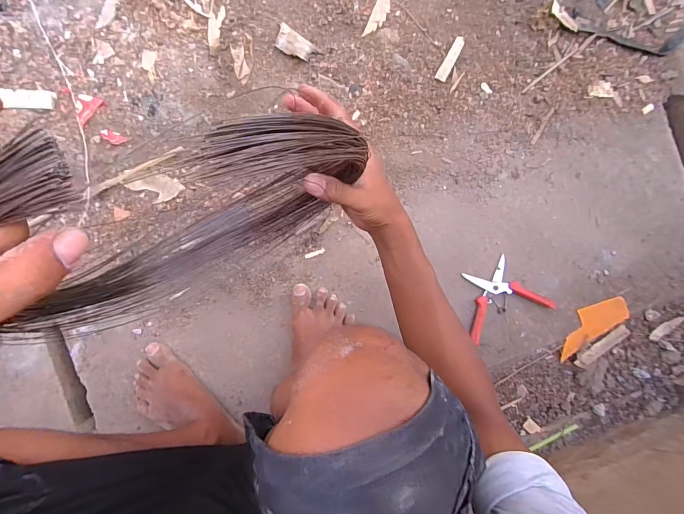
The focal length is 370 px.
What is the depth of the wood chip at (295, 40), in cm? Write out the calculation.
Edge pixels: (280, 24), (317, 52)
Physical size: about 7.8 cm
Size in pixels = sqrt((317 - 280)^2 + (52 - 24)^2) = 46 px
Distance from the camera = focal length * physical size / size in pixels = 370 * 7.8 / 46 = 62.7 cm
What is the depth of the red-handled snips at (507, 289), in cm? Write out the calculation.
Edge pixels: (472, 340), (553, 301)
Physical size: about 16.5 cm
Size in pixels = sqrt((553 - 472)^2 + (340 - 301)^2) = 90 px
Distance from the camera = focal length * physical size / size in pixels = 370 * 16.5 / 90 = 67.8 cm
